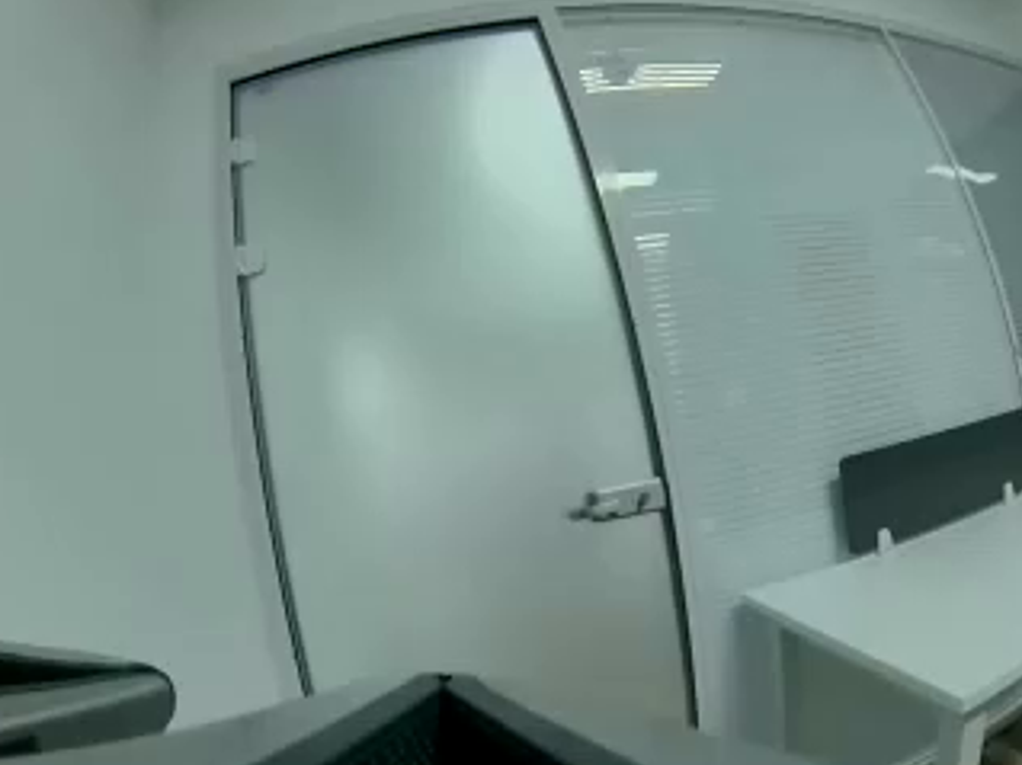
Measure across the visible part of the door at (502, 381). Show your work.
Physical size ≈ 86.0 cm
Opposite edges: (251, 428), (639, 356)
Size in pixels = sqrt((639 - 251)^2 + (428 - 356)^2) = 395 px
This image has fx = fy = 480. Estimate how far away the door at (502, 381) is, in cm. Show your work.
Depth = focal length * physical size / size in pixels = 480 * 86.0 / 395 = 104.5 cm
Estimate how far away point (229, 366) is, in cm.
101.2
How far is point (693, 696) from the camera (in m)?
0.931
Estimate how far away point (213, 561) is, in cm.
95.7
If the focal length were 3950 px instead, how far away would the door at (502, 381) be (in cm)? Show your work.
Depth = focal length * physical size / size in pixels = 3950 * 86.0 / 395 = 860.0 cm
